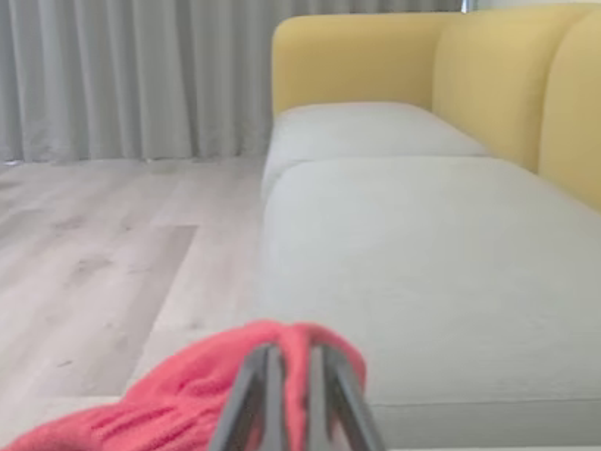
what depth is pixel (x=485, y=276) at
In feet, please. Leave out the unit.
2.6
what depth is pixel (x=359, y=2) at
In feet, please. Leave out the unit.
12.2
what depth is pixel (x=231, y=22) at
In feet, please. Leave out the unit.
12.2
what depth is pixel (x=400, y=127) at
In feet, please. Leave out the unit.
7.0
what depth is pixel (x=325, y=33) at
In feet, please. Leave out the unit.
9.4
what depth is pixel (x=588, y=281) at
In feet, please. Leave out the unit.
2.6
